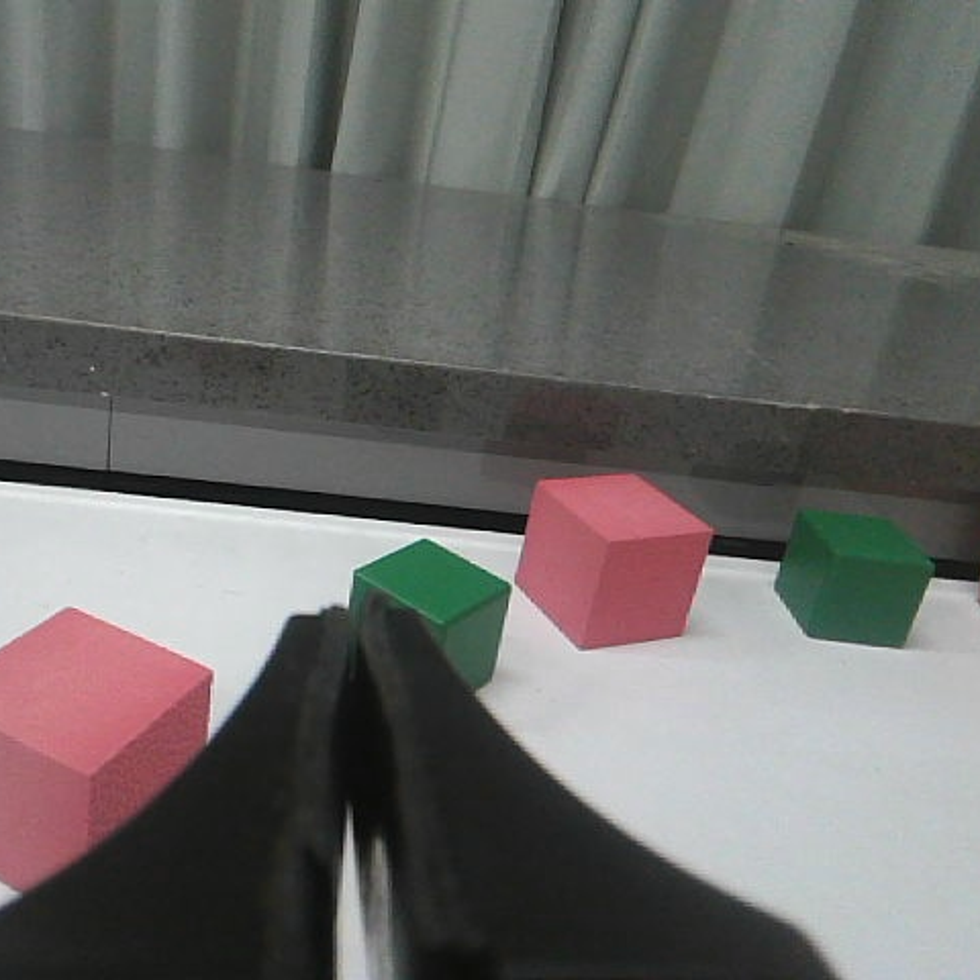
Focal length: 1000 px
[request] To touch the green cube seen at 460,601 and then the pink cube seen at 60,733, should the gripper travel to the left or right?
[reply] Left.
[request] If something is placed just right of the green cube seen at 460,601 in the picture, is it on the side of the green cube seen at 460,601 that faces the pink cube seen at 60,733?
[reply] No.
